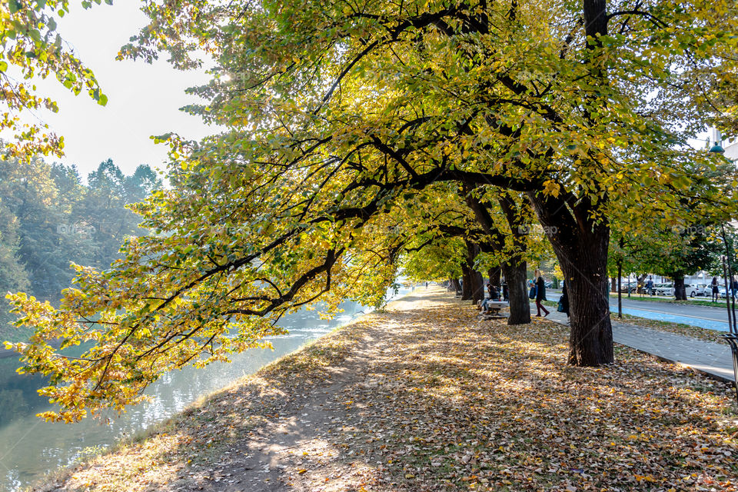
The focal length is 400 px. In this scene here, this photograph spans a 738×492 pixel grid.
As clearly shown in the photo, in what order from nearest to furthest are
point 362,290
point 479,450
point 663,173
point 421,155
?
point 663,173
point 479,450
point 421,155
point 362,290

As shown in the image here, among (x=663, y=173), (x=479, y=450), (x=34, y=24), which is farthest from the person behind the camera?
(x=479, y=450)

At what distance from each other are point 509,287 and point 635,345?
17.6 feet

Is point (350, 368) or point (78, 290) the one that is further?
point (350, 368)

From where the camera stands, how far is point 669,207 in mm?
4824

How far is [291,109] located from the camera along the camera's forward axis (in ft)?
16.2

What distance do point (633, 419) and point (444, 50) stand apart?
6699 mm

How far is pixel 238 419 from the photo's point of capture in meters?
8.85

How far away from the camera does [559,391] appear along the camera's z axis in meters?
7.32

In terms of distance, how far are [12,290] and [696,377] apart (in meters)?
45.8

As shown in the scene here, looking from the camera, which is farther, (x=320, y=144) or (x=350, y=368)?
(x=350, y=368)

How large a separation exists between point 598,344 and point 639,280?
3902cm

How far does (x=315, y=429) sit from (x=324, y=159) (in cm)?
497

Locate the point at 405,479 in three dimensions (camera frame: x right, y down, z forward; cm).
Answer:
(44, 284, 489)

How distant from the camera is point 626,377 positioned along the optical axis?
7730 millimetres

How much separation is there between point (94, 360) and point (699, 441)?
25.2 ft

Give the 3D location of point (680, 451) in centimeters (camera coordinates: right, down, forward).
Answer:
(370, 244, 477)

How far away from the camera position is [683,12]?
6.41 m

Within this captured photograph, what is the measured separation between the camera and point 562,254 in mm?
8344

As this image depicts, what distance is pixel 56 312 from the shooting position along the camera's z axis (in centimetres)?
502

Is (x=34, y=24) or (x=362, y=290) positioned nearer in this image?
(x=34, y=24)

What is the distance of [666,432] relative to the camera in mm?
5297

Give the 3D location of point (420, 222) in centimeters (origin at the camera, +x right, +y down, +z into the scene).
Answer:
(148, -68, 1163)
